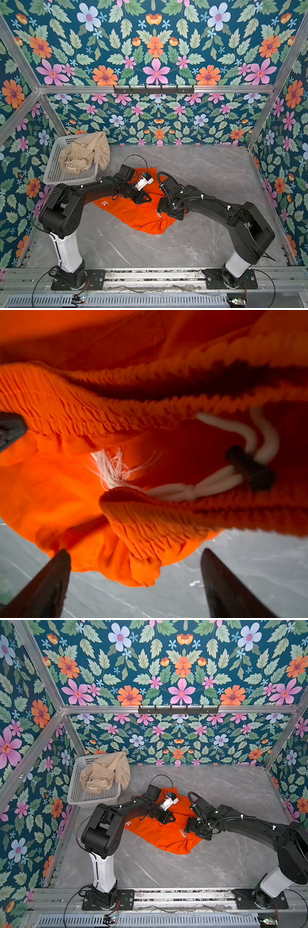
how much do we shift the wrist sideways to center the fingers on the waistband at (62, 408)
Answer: Left by 0.043 m.
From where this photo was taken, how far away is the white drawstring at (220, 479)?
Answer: ~0.085 m.
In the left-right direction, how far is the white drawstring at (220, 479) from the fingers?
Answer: Right by 0.044 m.
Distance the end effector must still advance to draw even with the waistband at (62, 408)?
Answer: ~0.050 m.
